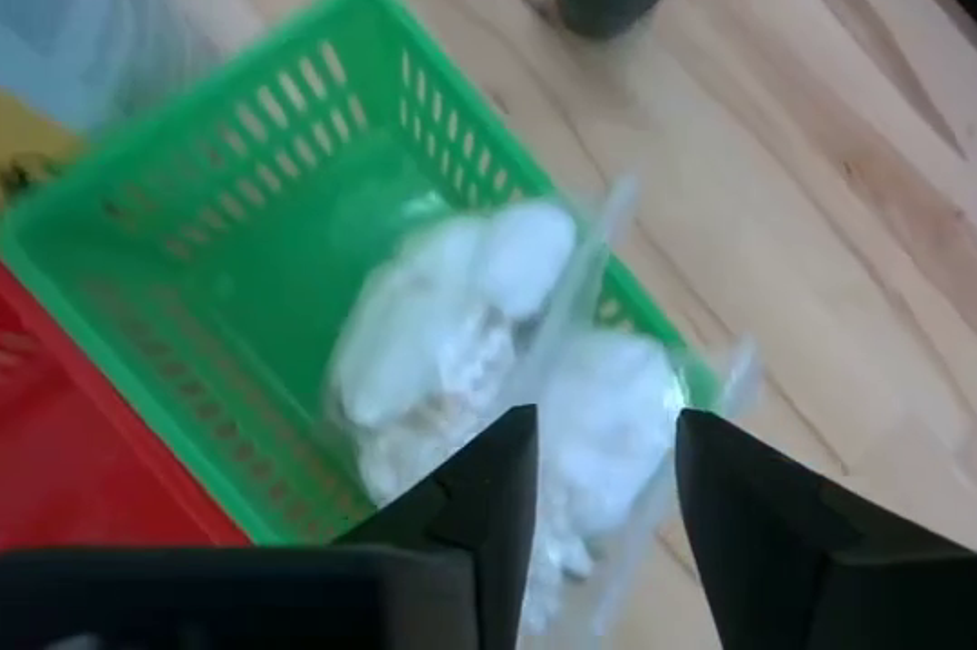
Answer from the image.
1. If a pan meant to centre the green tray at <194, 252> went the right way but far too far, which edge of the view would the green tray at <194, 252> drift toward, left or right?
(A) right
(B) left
(A)
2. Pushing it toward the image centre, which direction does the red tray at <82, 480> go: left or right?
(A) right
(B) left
(A)
